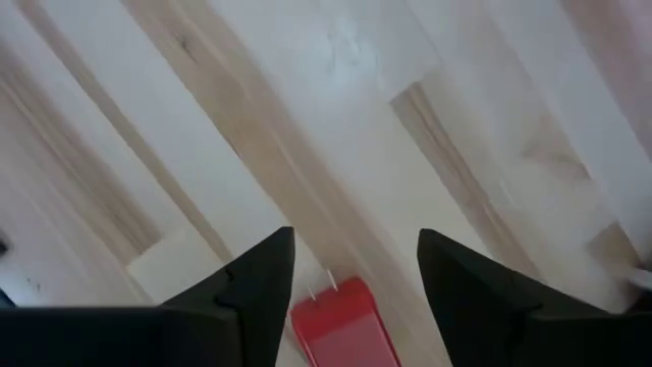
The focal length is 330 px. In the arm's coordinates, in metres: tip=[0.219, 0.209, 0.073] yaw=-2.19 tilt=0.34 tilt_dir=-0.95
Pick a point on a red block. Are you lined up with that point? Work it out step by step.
Red block: pixel (338, 326)
Spot straight below the gripper: (328, 212)
Error right in the image ≈ 0.003 m
Error up in the image ≈ -0.056 m
Image right, in the arm's axes = (cos(yaw), sin(yaw)) = (cos(-2.19), sin(-2.19)) = (-0.580, -0.814)
Image up, in the arm's axes = (-sin(yaw), cos(yaw)) = (0.814, -0.580)
Move = error right × image right + error up × image up = 0.003 × (-0.580, -0.814) + (-0.056) × (0.814, -0.580) = (-0.047, 0.030) m
Target = tip + move = (0.219, 0.209) + (-0.047, 0.030) = (0.172, 0.239) m
Length of the move = √((-0.047)² + 0.030²) = 0.056 m
Lined up (within 0.02 m)? 0.056 ≥ 0.02, so no
